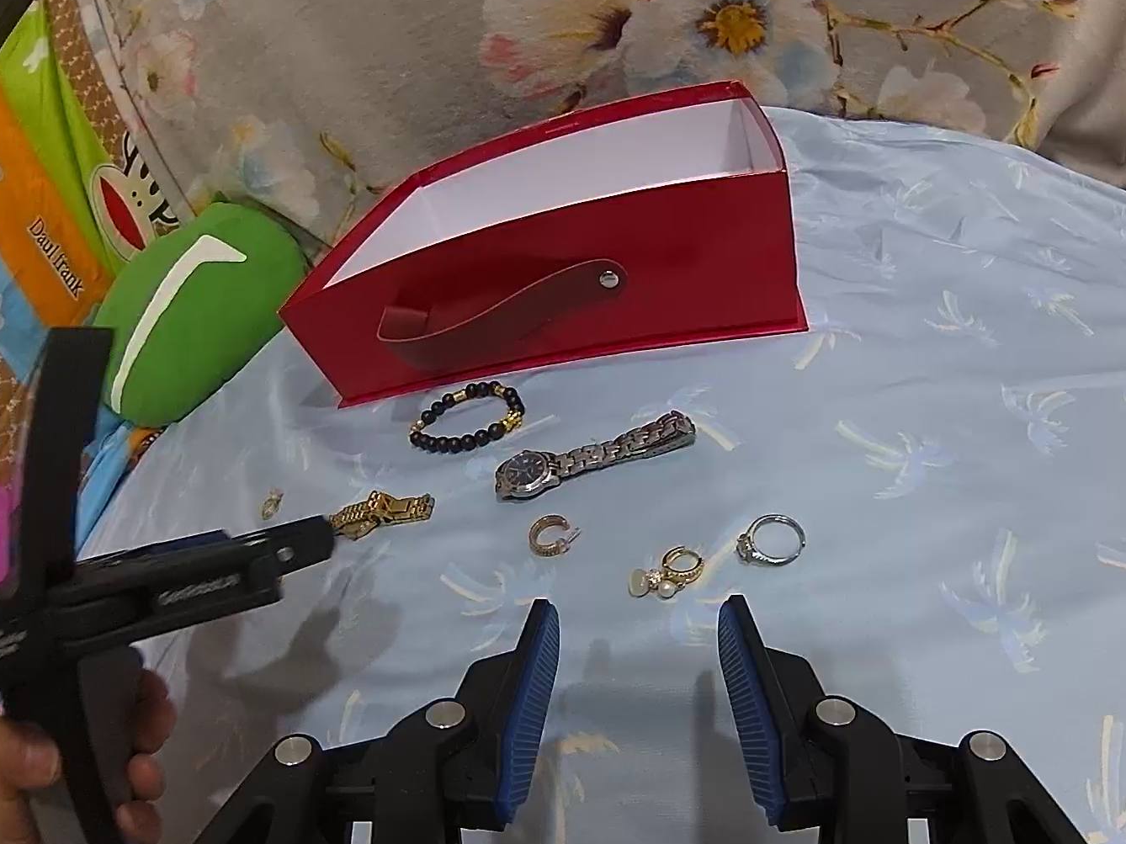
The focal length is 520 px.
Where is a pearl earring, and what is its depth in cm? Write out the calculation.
Position in the image: (674, 571)
Edge pixels: (633, 596), (701, 555)
Span in the image = sqrt((701 - 633)**2 + (596 - 555)**2) = 79 px
True span ~ 2.8 cm
Distance from the camera = focal length * true span / span in the image = 520 * 2.8 / 79 = 18.4 cm
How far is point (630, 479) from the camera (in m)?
0.220
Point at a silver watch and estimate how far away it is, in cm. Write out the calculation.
Position in the image: (594, 456)
Edge pixels: (495, 486), (690, 419)
Span in the image = sqrt((690 - 495)**2 + (486 - 419)**2) = 206 px
True span ~ 9.1 cm
Distance from the camera = focal length * true span / span in the image = 520 * 9.1 / 206 = 23.0 cm
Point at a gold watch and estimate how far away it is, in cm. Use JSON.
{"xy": [384, 511], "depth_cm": 23.5}
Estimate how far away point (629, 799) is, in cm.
13.2
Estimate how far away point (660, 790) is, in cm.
13.3
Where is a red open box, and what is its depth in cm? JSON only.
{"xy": [703, 258], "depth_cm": 23.8}
